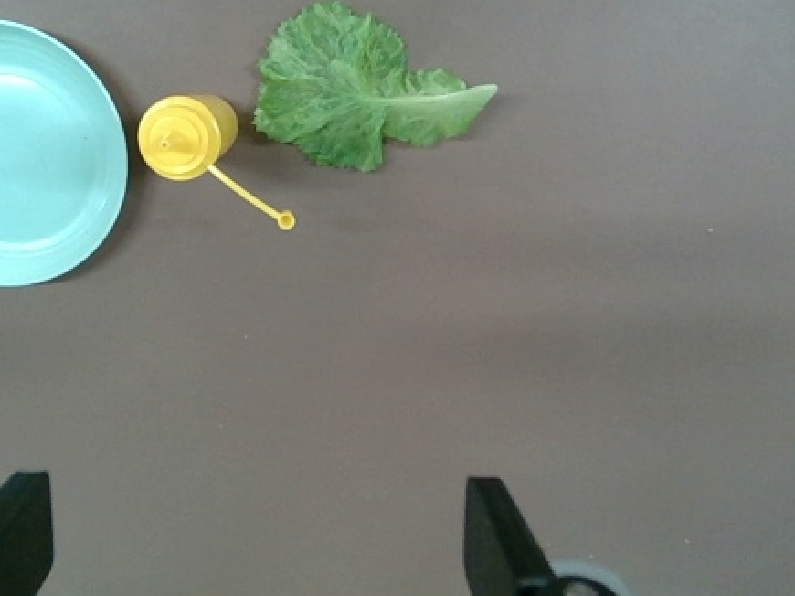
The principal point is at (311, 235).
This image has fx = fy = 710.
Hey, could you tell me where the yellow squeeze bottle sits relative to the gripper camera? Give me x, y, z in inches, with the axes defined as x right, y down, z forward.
(-2.7, -2.3, 15.5)

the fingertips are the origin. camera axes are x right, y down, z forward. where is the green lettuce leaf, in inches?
(1.3, -6.5, 14.0)

